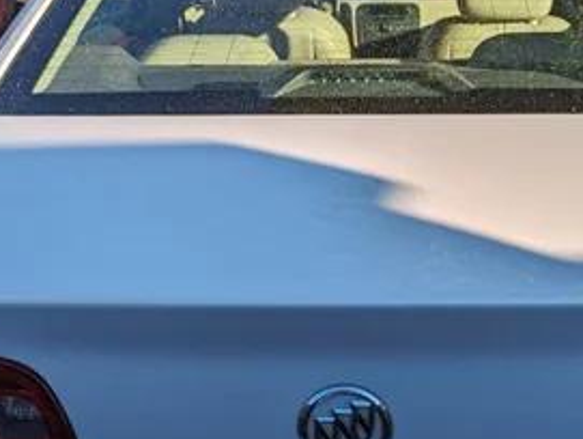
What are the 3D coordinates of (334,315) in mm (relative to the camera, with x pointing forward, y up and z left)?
(1889, -136, -61)

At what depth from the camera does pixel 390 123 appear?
2611 millimetres

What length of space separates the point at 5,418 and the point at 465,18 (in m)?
1.78

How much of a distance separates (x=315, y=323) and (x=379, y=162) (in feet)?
1.92

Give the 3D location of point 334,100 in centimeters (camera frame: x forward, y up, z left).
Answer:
(276, 24, -9)

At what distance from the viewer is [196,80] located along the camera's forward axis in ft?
9.65

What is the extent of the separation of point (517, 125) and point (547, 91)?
226 mm

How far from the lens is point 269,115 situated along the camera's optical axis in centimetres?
268

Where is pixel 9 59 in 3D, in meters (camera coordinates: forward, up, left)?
(3.00, 0.35, 0.62)

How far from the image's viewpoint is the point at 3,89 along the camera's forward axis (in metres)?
2.88

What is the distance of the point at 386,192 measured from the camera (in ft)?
7.43

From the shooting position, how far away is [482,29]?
324 cm

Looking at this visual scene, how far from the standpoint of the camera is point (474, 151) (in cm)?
245

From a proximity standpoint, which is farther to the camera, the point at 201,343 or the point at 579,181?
the point at 579,181

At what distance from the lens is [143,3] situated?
335 cm

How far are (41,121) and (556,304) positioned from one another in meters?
1.25

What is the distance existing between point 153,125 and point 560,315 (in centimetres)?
107

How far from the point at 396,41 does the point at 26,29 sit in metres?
0.89

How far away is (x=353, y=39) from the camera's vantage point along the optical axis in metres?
3.38
